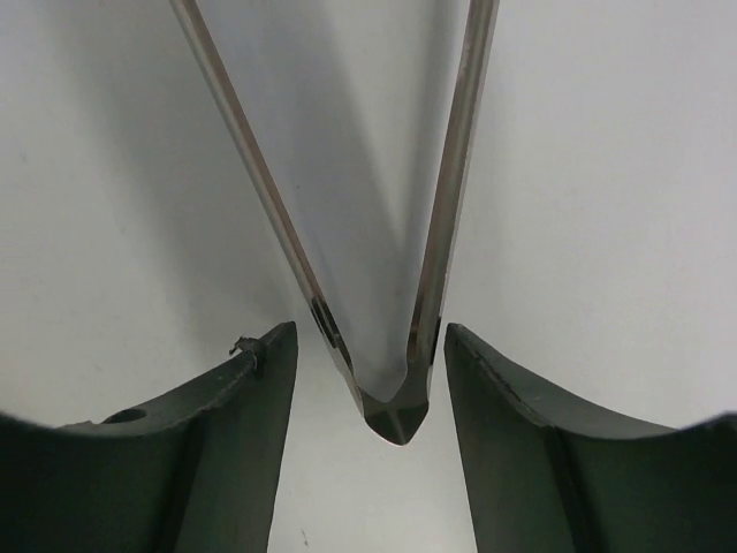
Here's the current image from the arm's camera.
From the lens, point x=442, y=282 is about 155 mm away.
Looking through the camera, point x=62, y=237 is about 131 mm away.
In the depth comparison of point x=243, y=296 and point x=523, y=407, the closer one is point x=523, y=407.
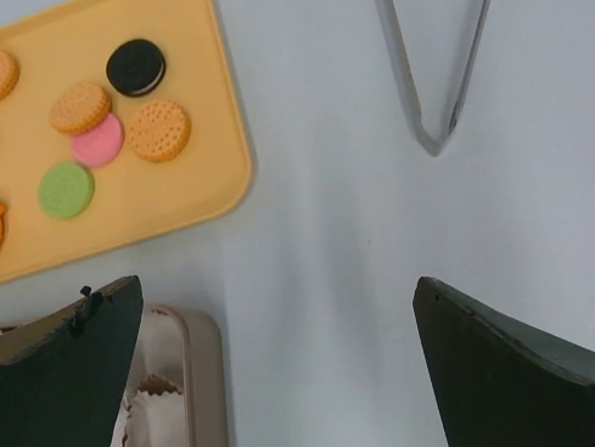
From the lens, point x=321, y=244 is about 313 mm away.
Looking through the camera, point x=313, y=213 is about 319 mm away.
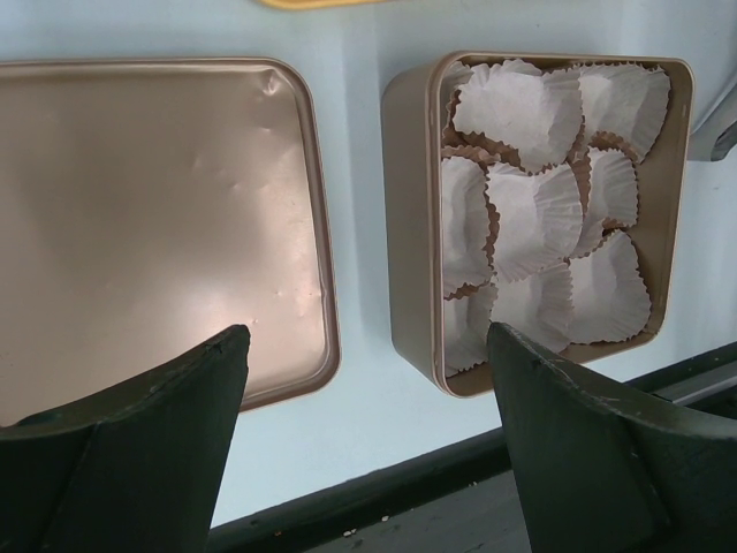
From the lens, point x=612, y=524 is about 74 mm away.
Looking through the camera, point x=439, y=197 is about 218 mm away.
